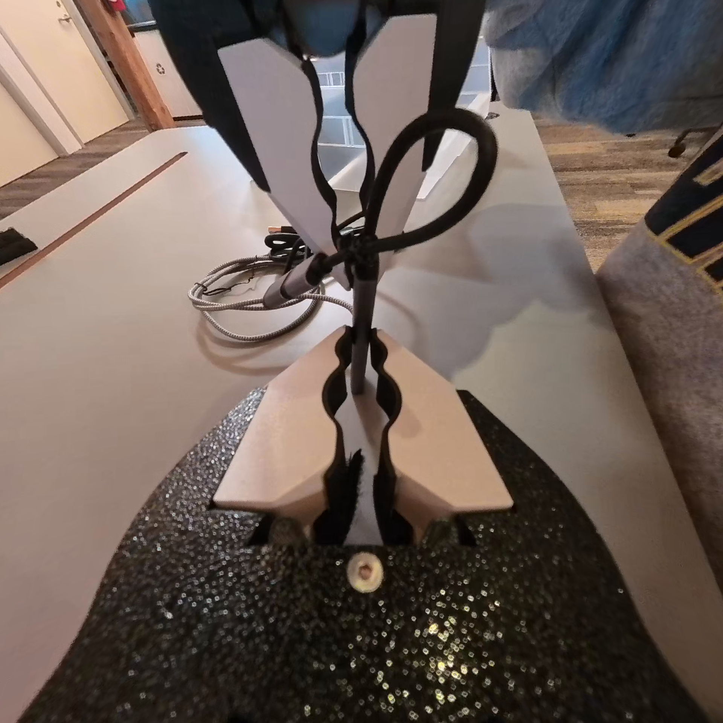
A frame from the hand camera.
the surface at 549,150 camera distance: 202.9 cm
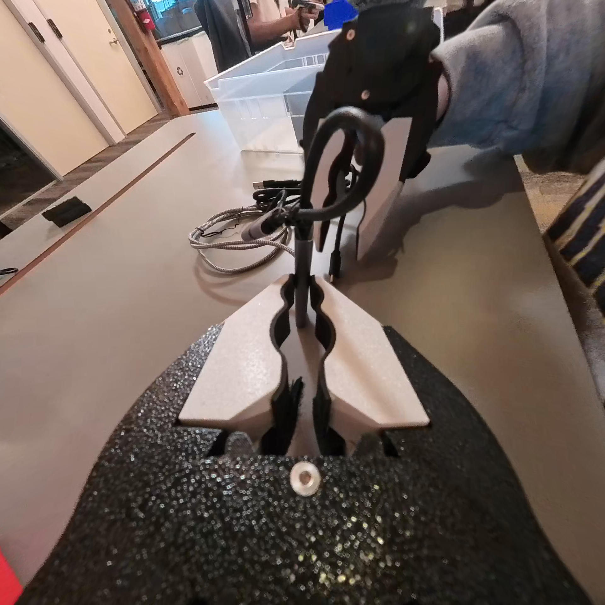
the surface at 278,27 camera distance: 152.1 cm
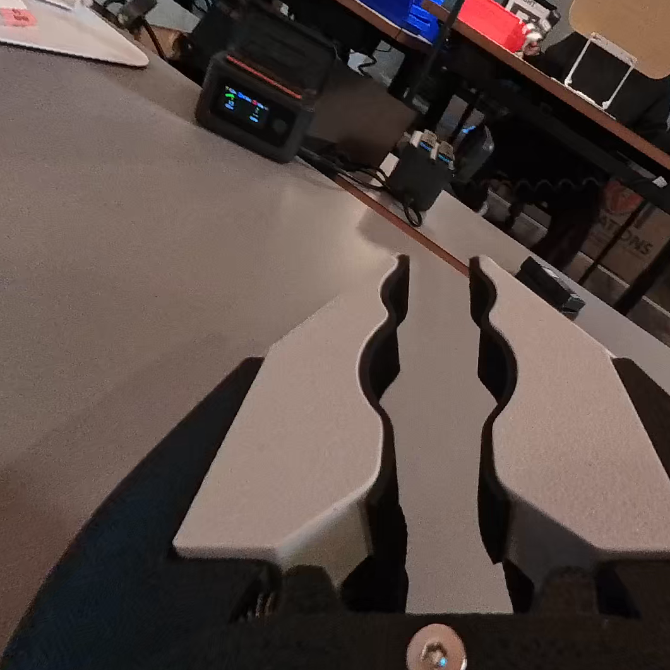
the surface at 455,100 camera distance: 312.7 cm
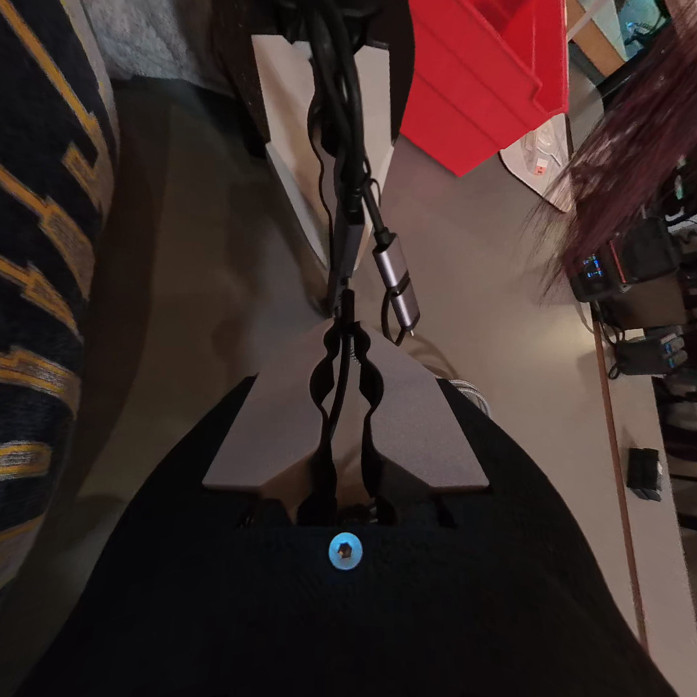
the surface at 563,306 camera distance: 38.9 cm
